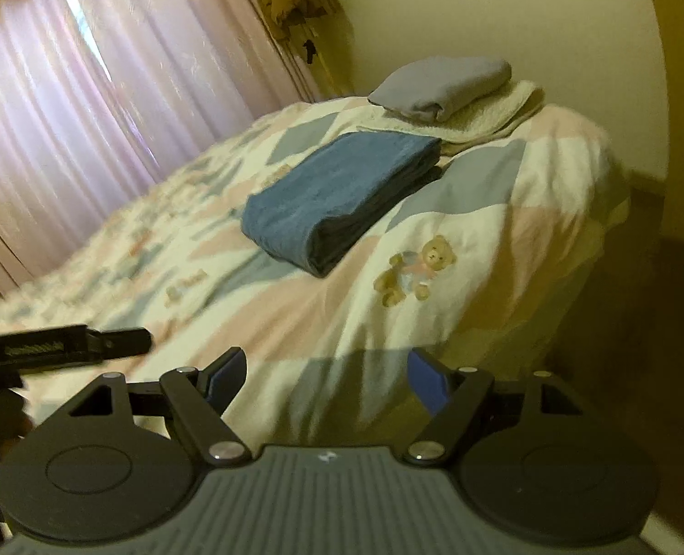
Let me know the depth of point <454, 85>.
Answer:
From the look of it, point <454, 85> is 0.416 m from the camera.
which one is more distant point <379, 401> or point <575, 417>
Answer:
When point <379, 401> and point <575, 417> are compared by camera distance, the farther is point <379, 401>.
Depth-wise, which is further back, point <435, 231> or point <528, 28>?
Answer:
Of point <435, 231> and point <528, 28>, the one sitting further away is point <528, 28>.
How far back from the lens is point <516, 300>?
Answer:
The camera is separated from point <516, 300> by 0.304 m.
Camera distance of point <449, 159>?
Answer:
From the look of it, point <449, 159> is 0.437 m from the camera.
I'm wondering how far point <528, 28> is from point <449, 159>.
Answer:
The distance from point <449, 159> to point <528, 28> is 1.170 m.
